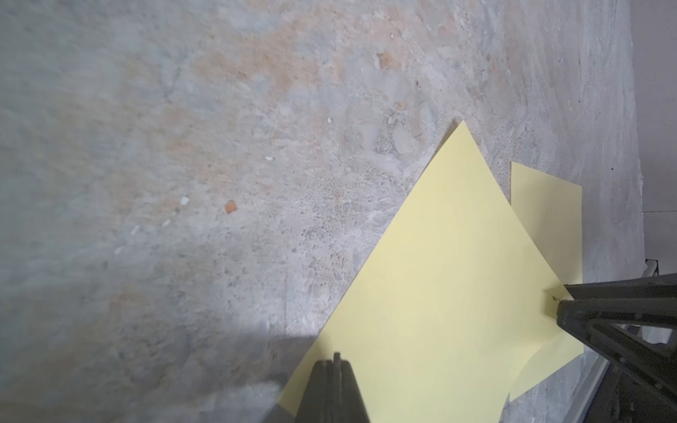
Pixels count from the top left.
### Range to pixel column 597, row 80? No need to be exact. Say it as you would aloud.
Twelve inches.

### depth check: pixel column 214, row 319 beyond pixel column 346, row 265? (Y/N)
N.

### What distance separates pixel column 187, row 242 from the camera? No need to be exact. Say it as you would aloud.
Three inches.

### Compute the depth of pixel column 246, row 169 in camera coordinates. No need to be exact. Say it as you would aloud.
Three inches.

